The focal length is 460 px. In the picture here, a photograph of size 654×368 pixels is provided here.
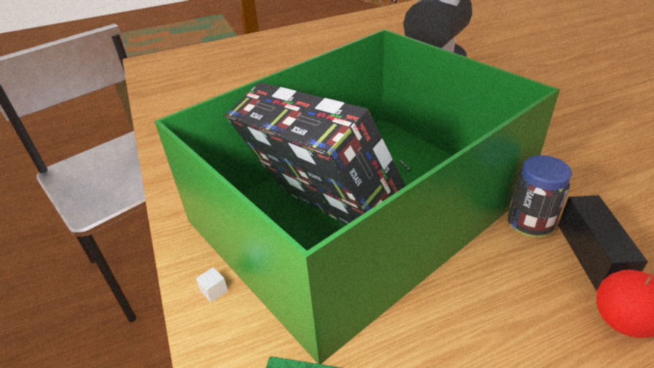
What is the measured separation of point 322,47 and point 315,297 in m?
0.839

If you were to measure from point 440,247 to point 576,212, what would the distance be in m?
0.180

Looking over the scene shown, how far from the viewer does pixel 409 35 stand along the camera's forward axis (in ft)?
3.086

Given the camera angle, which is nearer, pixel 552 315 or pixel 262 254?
pixel 262 254

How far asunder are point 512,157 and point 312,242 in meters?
0.277

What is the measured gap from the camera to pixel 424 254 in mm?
526

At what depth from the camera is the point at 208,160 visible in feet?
2.072

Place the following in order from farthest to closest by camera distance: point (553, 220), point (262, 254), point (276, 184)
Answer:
point (276, 184) > point (553, 220) > point (262, 254)

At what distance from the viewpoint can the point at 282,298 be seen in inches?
18.66

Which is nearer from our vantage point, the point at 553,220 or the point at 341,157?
the point at 341,157

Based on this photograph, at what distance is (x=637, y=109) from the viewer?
2.729ft

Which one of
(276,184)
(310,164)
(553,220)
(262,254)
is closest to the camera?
(262,254)

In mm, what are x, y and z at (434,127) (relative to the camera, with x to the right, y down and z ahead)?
(177, -93, 752)

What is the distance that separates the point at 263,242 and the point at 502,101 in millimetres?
395

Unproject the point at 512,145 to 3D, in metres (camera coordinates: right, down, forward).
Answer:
(0.221, -0.046, 0.546)

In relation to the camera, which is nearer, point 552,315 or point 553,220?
point 552,315

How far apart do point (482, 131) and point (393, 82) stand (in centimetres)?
18.1

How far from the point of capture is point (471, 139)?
70.3 centimetres

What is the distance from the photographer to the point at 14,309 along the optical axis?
5.528ft

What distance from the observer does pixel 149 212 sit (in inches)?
26.92

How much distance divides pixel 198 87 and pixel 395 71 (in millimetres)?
456

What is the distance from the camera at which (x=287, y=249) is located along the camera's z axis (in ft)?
1.309

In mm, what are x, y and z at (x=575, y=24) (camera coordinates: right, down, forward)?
(626, -402, 1151)
